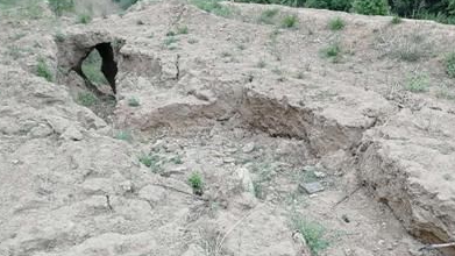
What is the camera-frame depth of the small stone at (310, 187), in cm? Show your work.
Edges: (300, 189), (323, 186)
Physical size parallel to the image plane: about 20.5 cm
Size in the image = sqrt((323 - 300)^2 + (189 - 186)^2) = 23 px
Focal length: about 490 px
Depth = focal length * physical size / size in the image = 490 * 20.5 / 23 = 436.7 cm
